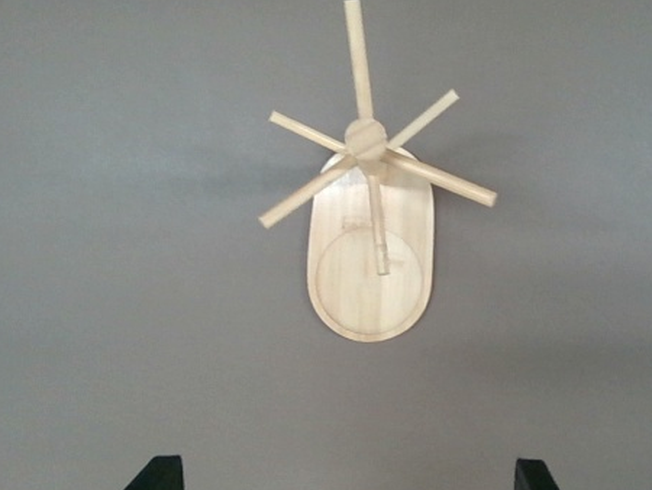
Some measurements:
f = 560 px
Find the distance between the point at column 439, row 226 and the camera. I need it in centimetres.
The depth is 62.1cm.
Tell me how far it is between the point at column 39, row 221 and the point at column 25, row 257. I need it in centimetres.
My estimate is 4.5cm.
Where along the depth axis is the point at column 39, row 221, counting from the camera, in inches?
The depth is 26.2in.
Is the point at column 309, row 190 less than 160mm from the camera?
Nope
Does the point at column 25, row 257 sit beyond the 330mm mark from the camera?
Yep
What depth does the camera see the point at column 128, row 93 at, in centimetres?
Somewhere near 64.8cm.
